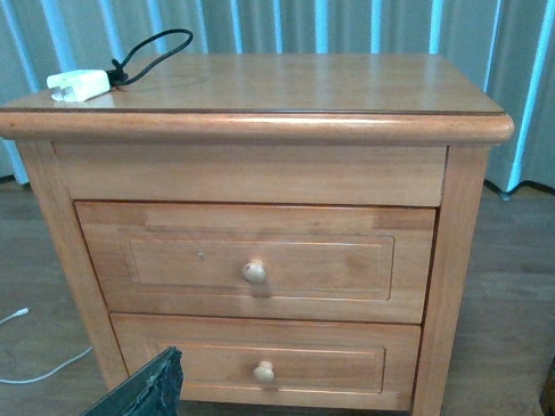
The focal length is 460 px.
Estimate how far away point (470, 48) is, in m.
1.361
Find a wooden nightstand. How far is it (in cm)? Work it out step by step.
Position in the image: (259, 213)
Edges: (27, 167), (466, 264)
Size in pixels = √((466 - 27)² + (264 - 167)²) = 450 px
Physical size ≈ 45.7 cm
Depth = focal length · physical size / size in pixels = 460 · 45.7 / 450 = 46.7 cm
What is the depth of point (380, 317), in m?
0.521
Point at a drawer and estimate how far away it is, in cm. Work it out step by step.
Position in the image: (342, 365)
Edges: (123, 356), (414, 368)
Size in pixels = √((414 - 123)² + (368 - 356)²) = 291 px
Physical size ≈ 37.3 cm
Depth = focal length · physical size / size in pixels = 460 · 37.3 / 291 = 59.0 cm
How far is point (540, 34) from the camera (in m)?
1.289
